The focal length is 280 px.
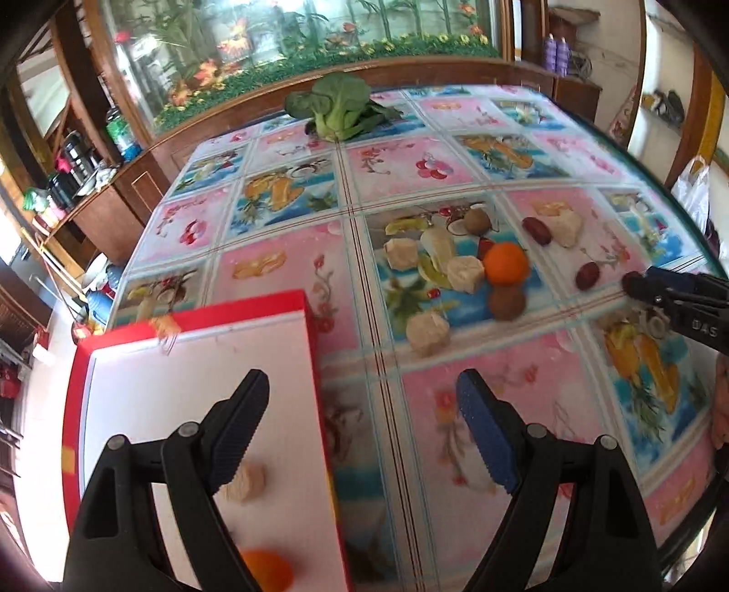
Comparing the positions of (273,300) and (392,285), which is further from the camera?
(392,285)

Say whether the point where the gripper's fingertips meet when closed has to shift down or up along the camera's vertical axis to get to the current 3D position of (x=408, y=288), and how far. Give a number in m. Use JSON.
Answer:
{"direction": "up", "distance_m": 0.043}

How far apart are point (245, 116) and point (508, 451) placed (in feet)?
4.30

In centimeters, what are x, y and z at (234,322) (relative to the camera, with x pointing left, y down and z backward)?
(9.2, 1.6, -18.8)

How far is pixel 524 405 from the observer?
137 mm

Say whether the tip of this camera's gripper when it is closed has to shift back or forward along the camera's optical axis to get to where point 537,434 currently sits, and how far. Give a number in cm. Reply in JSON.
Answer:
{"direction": "back", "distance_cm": 6.5}

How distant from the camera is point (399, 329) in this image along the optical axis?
180 millimetres

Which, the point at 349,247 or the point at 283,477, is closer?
the point at 283,477

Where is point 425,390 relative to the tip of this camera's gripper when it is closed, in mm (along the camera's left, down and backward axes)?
(-38, 18, -25)

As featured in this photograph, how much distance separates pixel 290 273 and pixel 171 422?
15.1 cm

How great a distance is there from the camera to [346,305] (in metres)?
0.20

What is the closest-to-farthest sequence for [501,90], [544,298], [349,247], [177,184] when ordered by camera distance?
1. [544,298]
2. [349,247]
3. [177,184]
4. [501,90]

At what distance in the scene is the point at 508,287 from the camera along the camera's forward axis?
0.16 m

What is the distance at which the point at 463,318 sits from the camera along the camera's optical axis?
176 millimetres

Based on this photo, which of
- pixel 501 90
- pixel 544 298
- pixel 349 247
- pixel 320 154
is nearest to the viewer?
pixel 544 298

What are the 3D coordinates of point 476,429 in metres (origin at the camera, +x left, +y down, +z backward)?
(-0.040, 0.045, -0.085)

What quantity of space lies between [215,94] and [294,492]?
135.3 centimetres

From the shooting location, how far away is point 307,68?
86.0 cm

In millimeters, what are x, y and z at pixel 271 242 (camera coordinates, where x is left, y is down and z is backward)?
(83, -53, -246)

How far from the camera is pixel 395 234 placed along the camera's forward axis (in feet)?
0.74

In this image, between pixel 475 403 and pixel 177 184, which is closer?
pixel 475 403

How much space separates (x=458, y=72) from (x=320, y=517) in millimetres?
1462

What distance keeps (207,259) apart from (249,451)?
0.19 metres

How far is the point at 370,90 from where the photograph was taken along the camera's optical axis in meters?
0.30

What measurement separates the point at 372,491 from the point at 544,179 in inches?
13.29

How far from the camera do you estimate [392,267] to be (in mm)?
200

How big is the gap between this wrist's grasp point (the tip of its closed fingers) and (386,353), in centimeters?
4.4
